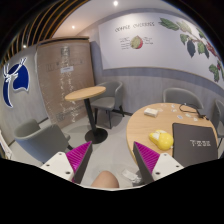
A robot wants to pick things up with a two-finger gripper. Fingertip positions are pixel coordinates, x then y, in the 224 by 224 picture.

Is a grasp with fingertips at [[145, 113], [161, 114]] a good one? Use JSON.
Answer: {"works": false, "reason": "finger_hits_object"}

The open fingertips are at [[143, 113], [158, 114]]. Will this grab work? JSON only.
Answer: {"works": true}

